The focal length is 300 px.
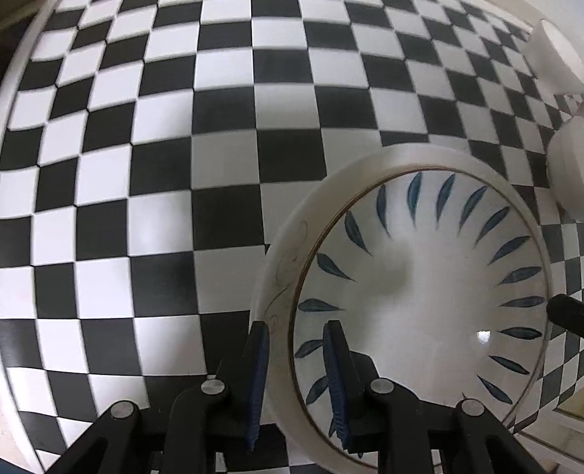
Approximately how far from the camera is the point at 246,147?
0.187 metres

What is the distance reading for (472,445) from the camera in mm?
46

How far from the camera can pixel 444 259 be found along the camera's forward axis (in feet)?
0.548

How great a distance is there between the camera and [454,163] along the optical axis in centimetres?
15.0

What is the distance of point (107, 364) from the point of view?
15.6 cm

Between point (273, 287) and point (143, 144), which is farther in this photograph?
point (143, 144)

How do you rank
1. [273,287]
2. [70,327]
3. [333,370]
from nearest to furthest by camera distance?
[333,370], [273,287], [70,327]

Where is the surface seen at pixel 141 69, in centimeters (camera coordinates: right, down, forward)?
(-11.5, -13.1, 18.5)

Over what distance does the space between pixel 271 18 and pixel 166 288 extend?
227 millimetres

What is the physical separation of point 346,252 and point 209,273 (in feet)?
0.268

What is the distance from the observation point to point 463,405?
0.196 ft

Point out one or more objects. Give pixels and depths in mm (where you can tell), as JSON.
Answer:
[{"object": "wider white dish", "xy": [286, 251], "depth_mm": 136}, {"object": "plain white bowl", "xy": [580, 173]}, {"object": "checkered table", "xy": [174, 124], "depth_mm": 183}]

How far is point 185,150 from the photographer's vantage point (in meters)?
0.181

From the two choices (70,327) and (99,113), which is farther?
(99,113)

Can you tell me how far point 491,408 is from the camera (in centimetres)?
14.3

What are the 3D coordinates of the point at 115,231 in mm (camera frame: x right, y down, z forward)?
(-113, -4, 169)

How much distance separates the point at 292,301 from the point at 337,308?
33mm

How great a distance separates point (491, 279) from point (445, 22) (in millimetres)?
278
